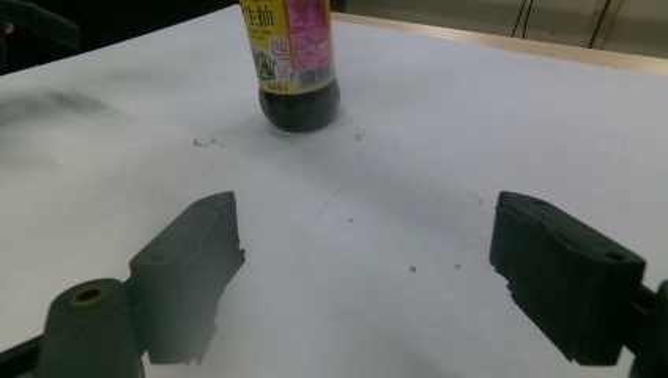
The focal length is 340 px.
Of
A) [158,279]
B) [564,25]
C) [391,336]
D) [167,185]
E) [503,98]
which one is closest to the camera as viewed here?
[158,279]

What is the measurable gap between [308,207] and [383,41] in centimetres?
29.1

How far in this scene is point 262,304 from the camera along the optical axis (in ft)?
0.531

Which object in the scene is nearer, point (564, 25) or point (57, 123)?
point (57, 123)

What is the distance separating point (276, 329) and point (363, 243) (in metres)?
0.062

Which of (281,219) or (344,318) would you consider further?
(281,219)

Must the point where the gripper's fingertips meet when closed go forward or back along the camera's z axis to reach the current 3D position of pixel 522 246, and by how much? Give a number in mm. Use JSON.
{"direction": "back", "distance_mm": 30}

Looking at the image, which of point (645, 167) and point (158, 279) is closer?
point (158, 279)

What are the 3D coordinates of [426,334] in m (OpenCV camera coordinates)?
(0.039, 0.062, 0.144)

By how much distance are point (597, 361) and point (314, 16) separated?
22.3 cm

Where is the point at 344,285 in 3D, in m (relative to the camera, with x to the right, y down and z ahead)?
(0.005, 0.047, 0.166)

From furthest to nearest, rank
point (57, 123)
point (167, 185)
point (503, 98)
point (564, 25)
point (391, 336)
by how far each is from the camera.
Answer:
point (564, 25), point (57, 123), point (503, 98), point (167, 185), point (391, 336)

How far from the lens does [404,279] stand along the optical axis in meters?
0.165

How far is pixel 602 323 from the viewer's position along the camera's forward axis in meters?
0.065

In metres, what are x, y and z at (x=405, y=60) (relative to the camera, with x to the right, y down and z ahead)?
(0.078, -0.138, 0.369)

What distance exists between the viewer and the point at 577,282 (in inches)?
2.65

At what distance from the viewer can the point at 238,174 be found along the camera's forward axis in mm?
242

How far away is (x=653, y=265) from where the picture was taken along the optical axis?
159 millimetres

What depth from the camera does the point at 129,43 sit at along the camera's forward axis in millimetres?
519

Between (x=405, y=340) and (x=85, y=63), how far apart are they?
539mm

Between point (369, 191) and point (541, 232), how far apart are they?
142 mm

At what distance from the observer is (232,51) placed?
1.468ft

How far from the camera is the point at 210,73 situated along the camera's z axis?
1.292ft

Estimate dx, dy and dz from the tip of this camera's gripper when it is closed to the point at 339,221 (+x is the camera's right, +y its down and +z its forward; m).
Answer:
(-0.005, 0.012, 0.086)

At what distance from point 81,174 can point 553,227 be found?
0.305 metres

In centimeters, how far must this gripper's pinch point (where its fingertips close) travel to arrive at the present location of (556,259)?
5.6

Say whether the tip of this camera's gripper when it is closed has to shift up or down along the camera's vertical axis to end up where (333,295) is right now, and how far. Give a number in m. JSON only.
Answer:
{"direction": "down", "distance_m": 0.044}
